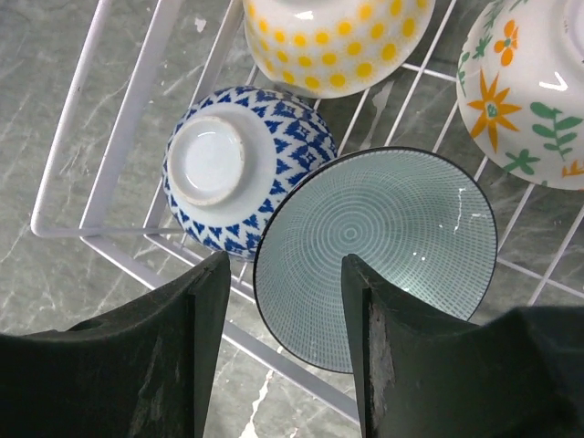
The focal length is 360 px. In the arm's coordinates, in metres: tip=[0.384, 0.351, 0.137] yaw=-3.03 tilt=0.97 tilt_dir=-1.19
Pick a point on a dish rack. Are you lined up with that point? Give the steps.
Dish rack: pixel (92, 232)
Going straight down, the gripper lands at: (320, 251)
Gap right in the picture ≈ -0.138 m
Gap up in the picture ≈ 0.009 m
Picture right, in the arm's axes = (cos(yaw), sin(yaw)) = (cos(-3.03), sin(-3.03)) = (-0.994, -0.111)
Picture up, in the arm's axes = (-sin(yaw), cos(yaw)) = (0.111, -0.994)
Move = gap right · picture right + gap up · picture up = -0.138 · (-0.994, -0.111) + 0.009 · (0.111, -0.994) = (0.138, 0.006) m
New position = tip + move = (0.384, 0.351) + (0.138, 0.006) = (0.522, 0.357) m
Length of the move = √(0.138² + 0.006²) = 0.138 m
Lined up (within 0.02 m)? 0.138 ≥ 0.02, so no
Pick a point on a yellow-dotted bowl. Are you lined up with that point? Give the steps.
Yellow-dotted bowl: pixel (327, 49)
Going straight down, the gripper lands at: (320, 251)
Gap right in the picture ≈ 0.002 m
Gap up in the picture ≈ 0.108 m
Picture right, in the arm's axes = (cos(yaw), sin(yaw)) = (cos(-3.03), sin(-3.03)) = (-0.994, -0.111)
Picture up, in the arm's axes = (-sin(yaw), cos(yaw)) = (0.111, -0.994)
Move = gap right · picture right + gap up · picture up = 0.002 · (-0.994, -0.111) + 0.108 · (0.111, -0.994) = (0.010, -0.108) m
New position = tip + move = (0.384, 0.351) + (0.010, -0.108) = (0.394, 0.243) m
Length of the move = √(0.010² + (-0.108)²) = 0.108 m
Lined up (within 0.02 m)? 0.108 ≥ 0.02, so no
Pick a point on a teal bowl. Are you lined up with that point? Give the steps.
Teal bowl: pixel (398, 207)
Going straight down, the gripper lands at: (320, 251)
Gap right in the picture ≈ 0.039 m
Gap up in the picture ≈ 0.022 m
Picture right, in the arm's axes = (cos(yaw), sin(yaw)) = (cos(-3.03), sin(-3.03)) = (-0.994, -0.111)
Picture up, in the arm's axes = (-sin(yaw), cos(yaw)) = (0.111, -0.994)
Move = gap right · picture right + gap up · picture up = 0.039 · (-0.994, -0.111) + 0.022 · (0.111, -0.994) = (-0.036, -0.026) m
New position = tip + move = (0.384, 0.351) + (-0.036, -0.026) = (0.348, 0.325) m
Length of the move = √((-0.036)² + (-0.026)²) = 0.044 m
Lined up (within 0.02 m)? 0.044 ≥ 0.02, so no
